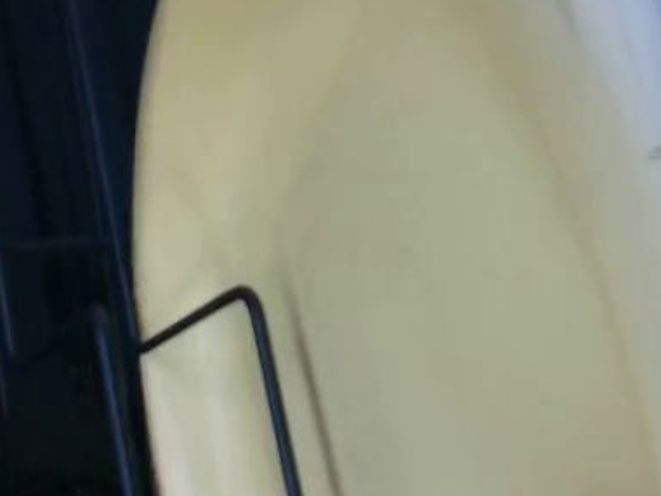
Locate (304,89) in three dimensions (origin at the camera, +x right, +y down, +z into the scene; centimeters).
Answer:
(-0.5, -3.3, 22.1)

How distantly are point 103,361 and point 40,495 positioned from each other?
3.8 centimetres

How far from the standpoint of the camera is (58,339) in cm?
28.1

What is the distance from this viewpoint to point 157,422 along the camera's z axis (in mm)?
267

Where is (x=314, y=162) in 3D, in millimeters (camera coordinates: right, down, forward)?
(-3, -18, 223)

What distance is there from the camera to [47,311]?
0.924 feet

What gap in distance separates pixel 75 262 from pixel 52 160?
30mm

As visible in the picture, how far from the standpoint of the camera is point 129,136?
0.307 metres

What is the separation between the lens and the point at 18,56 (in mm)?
301

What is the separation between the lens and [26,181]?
0.290m

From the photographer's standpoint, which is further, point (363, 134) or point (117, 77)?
point (117, 77)

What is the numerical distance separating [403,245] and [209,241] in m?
0.067

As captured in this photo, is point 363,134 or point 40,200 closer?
point 363,134

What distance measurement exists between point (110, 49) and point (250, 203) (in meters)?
0.095

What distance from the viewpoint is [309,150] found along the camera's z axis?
0.224 m

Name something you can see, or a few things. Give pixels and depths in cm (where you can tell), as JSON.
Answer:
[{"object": "plate", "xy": [422, 311], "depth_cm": 20.1}, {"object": "divider wire", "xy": [285, 453]}]

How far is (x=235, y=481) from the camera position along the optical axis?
0.851ft
